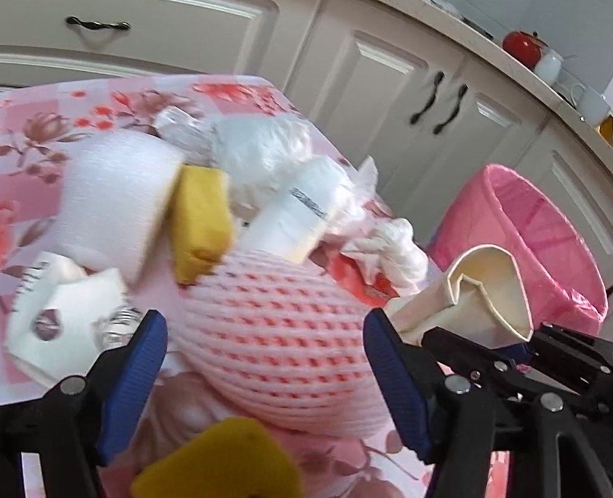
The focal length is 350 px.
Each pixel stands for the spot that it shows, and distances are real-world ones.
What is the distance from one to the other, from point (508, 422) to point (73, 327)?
15.7 cm

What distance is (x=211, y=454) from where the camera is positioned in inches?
5.01

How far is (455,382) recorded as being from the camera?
0.271 ft

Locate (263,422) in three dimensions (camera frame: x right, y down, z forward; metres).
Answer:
(-0.021, 0.095, 0.174)

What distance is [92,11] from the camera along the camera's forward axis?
0.416m

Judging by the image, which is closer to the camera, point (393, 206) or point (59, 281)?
point (59, 281)

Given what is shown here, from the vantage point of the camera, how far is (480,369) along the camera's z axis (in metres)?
0.150

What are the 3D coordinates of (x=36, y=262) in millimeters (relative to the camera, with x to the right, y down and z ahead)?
(-135, 9, 139)

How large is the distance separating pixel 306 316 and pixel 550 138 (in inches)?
32.29

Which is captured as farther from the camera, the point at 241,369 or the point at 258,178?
the point at 258,178

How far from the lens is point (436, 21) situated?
1.559 ft

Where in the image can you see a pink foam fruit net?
[284, 337]

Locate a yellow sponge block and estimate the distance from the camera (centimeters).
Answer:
(219, 485), 11.9 centimeters

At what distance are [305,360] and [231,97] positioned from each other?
33.5 centimetres

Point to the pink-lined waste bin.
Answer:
(546, 245)

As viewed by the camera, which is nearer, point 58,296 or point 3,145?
point 58,296

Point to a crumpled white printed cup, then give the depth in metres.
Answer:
(62, 319), 0.117 metres

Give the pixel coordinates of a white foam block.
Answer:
(116,200)

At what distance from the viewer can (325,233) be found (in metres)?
0.249

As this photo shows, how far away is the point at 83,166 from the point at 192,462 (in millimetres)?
146

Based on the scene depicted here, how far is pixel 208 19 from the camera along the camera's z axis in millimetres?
473

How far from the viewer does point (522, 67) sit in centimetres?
53.7
